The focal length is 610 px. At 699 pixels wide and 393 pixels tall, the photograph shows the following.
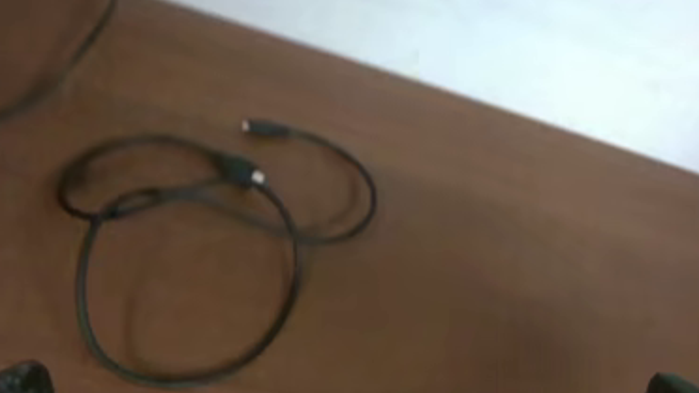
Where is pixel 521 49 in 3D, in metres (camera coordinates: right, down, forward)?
(0.185, -0.158, 0.651)

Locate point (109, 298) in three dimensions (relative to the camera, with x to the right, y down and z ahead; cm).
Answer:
(-16.9, 7.2, 43.4)

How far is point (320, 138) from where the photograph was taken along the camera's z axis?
59.1cm

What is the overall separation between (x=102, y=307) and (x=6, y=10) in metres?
0.315

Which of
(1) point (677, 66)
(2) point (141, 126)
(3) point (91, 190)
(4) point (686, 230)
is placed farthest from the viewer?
(4) point (686, 230)

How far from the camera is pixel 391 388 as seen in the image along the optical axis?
46.2cm

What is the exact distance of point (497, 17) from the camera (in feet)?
2.052

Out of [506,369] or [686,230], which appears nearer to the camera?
[506,369]

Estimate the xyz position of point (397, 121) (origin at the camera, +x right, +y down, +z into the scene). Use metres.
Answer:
(0.051, -0.079, 0.644)

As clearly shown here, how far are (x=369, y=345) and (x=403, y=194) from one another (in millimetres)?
162

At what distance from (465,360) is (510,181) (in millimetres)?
222

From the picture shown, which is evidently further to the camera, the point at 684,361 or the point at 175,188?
the point at 684,361

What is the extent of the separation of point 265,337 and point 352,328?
7.0cm

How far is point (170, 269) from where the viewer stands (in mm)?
462

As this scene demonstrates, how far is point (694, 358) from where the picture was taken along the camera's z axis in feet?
1.908

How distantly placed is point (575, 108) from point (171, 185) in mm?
467

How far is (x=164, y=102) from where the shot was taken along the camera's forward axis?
556mm

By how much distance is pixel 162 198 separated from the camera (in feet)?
1.629

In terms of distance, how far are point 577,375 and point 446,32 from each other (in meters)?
0.362

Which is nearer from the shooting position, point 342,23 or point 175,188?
point 175,188

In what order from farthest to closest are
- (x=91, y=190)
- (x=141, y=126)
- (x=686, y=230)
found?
(x=686, y=230), (x=141, y=126), (x=91, y=190)

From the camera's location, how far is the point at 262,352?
0.446 m

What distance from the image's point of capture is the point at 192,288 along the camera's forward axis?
0.459 metres
